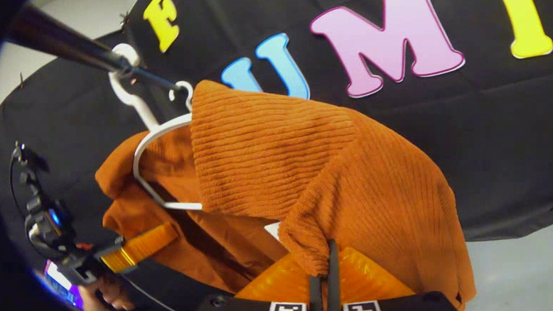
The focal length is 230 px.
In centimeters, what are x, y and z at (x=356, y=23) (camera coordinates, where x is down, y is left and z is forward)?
(-38.0, -18.8, 46.2)

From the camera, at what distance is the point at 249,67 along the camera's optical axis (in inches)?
28.42

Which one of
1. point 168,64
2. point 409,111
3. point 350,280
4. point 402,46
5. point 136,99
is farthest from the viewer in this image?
point 168,64

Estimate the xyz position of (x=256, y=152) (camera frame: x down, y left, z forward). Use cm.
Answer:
(-0.2, 0.9, 10.2)

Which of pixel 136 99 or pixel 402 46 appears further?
pixel 402 46

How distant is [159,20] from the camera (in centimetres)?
76.8

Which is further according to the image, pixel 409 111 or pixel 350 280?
pixel 409 111

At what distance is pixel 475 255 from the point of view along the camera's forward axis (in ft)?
2.432

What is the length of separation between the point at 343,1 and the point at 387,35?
0.512 feet

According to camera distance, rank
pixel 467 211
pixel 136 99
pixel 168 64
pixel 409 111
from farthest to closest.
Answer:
pixel 168 64 > pixel 467 211 > pixel 409 111 > pixel 136 99

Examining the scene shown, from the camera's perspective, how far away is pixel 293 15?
1.761 ft

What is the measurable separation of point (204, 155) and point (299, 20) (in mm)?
618

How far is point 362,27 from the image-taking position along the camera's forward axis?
46.1 centimetres

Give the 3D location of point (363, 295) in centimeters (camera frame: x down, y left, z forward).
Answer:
(6.7, -3.1, 7.3)

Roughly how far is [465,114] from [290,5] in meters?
0.619

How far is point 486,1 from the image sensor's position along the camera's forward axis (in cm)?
22.9

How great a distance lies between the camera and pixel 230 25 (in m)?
0.651

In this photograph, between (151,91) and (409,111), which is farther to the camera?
(151,91)

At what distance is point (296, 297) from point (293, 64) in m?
0.677

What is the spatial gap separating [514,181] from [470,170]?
224mm

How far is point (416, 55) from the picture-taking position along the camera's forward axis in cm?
43.7

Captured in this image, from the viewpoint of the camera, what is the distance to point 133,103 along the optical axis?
157mm

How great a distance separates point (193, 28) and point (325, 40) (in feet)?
1.793
